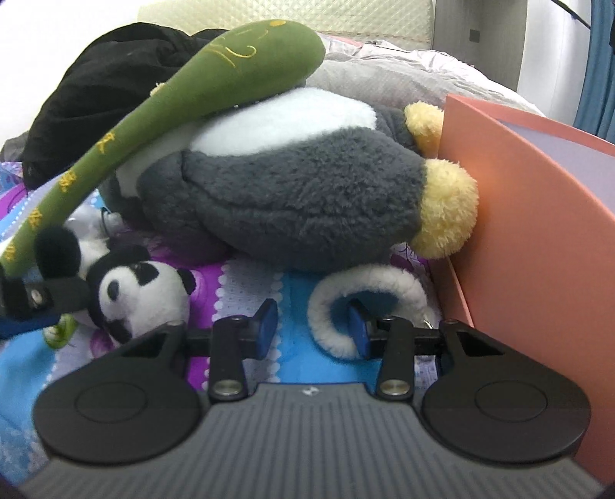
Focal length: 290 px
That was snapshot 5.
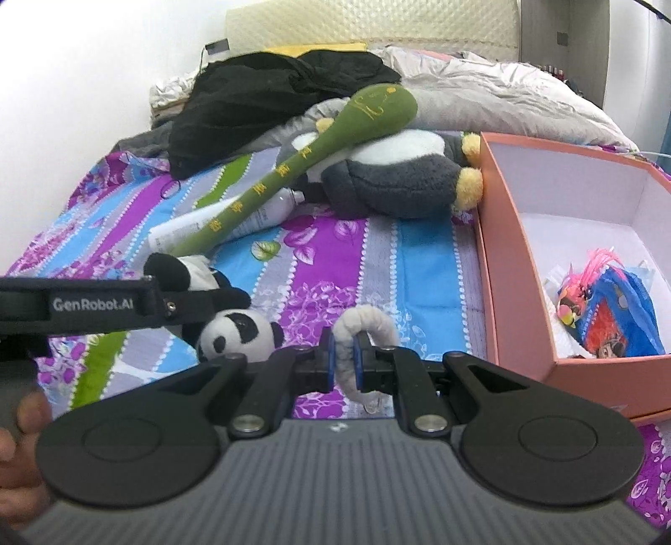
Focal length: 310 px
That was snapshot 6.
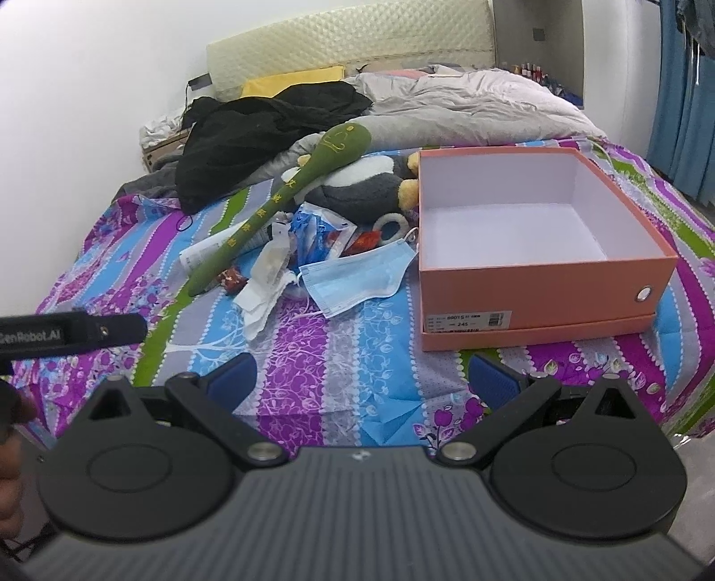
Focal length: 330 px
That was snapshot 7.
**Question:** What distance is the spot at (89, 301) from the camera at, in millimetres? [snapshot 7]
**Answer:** 563

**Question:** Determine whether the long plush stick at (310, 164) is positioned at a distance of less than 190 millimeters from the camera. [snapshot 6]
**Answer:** No.

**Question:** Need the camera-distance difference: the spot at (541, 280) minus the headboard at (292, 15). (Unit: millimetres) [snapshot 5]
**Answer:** -1174

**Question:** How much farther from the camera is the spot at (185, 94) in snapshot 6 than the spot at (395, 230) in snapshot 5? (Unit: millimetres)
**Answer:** 1373

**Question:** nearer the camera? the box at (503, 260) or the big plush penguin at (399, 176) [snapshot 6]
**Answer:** box

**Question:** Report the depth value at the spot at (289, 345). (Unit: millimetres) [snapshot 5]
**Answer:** 156

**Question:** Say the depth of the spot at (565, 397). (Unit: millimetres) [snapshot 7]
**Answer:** 75

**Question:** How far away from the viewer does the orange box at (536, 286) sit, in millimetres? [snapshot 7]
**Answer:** 294

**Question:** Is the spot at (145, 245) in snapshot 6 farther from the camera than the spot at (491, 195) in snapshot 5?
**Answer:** Yes.

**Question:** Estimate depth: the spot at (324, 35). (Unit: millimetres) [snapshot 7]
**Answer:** 1599

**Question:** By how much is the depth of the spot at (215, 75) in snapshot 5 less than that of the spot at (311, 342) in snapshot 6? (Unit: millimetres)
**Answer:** 129

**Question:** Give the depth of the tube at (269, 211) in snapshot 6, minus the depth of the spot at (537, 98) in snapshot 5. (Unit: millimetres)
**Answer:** -782

